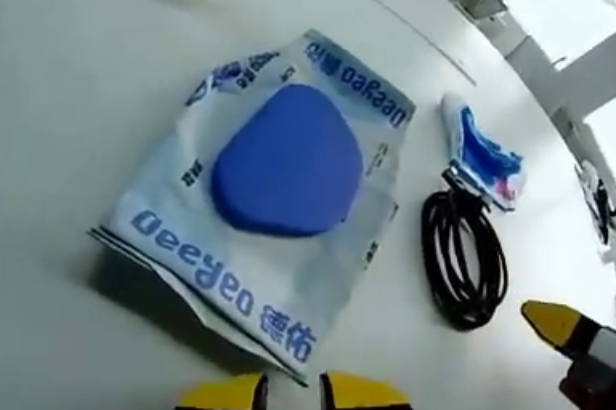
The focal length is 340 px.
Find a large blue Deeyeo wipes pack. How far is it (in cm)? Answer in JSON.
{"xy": [271, 292], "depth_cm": 14.3}
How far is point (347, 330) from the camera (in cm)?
16.6
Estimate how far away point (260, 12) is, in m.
0.235
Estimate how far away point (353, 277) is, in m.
0.170
